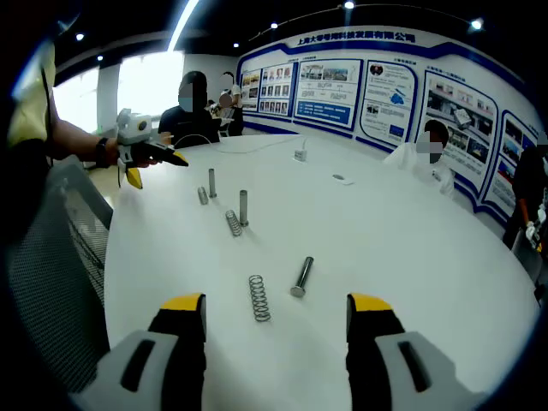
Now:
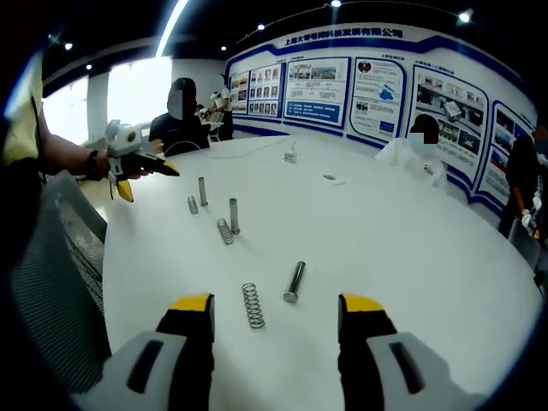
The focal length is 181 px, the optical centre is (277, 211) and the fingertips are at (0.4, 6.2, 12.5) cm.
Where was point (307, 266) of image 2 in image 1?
[315, 261]
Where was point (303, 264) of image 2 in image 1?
[311, 259]
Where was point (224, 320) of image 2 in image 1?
[227, 313]
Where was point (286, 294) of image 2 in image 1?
[293, 288]
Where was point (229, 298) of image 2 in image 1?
[234, 290]
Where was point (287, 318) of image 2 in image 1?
[293, 313]
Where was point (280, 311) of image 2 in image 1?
[286, 305]
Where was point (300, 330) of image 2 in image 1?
[306, 325]
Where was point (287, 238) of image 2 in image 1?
[295, 233]
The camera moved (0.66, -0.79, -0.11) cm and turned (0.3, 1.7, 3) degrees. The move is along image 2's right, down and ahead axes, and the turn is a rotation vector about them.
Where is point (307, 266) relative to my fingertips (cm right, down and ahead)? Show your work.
Match in image 1: (315, 261)
Lens distortion: small
With the camera's turn undone = (315, 261) rotated by (-0.3, -1.7, -3) degrees = (312, 260)
Shift in y = 260 - 266 = -6 px, too small to triangulate
Depth by eye ≈ 23.6 cm
Right of the camera ≈ 4.1 cm
Down from the camera ≈ 7.4 cm
Offset = (right, down, depth) - fingertips = (4.1, 7.4, 23.6) - (0.4, 6.2, 12.5) = (3.7, 1.2, 11.1) cm
Between the fingers? no
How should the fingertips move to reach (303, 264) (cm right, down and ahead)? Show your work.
Match in image 1: (311, 259)
Lens distortion: small
With the camera's turn undone = (311, 259) rotated by (-0.3, -1.7, -3) degrees = (308, 258)
Shift in y = 258 - 264 = -6 px, too small to triangulate
Depth by eye ≈ 22.9 cm
Right of the camera ≈ 3.5 cm
Down from the camera ≈ 6.9 cm
Offset = (right, down, depth) - fingertips = (3.5, 6.9, 22.9) - (0.4, 6.2, 12.5) = (3.1, 0.7, 10.4) cm
Between the fingers? no
